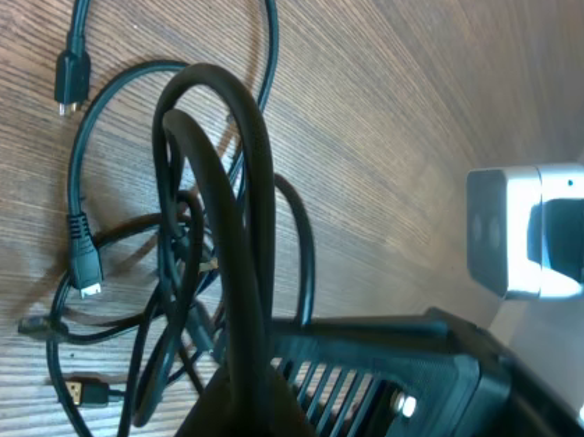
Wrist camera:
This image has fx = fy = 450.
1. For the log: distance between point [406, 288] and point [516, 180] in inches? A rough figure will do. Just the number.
17
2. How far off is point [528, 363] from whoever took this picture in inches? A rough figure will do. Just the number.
6
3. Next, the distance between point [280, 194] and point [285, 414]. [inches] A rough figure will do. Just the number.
10
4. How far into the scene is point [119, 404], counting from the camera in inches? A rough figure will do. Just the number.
11
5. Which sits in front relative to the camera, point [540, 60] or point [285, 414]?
point [285, 414]
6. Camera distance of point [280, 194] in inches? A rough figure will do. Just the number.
13
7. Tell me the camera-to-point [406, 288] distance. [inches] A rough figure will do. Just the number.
22
